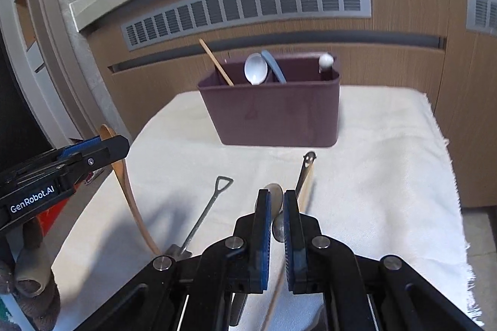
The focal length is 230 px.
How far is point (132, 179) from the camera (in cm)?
33.3
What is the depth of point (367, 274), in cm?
6.4
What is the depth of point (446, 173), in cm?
24.0
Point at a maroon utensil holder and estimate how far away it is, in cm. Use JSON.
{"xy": [295, 113], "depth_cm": 29.4}
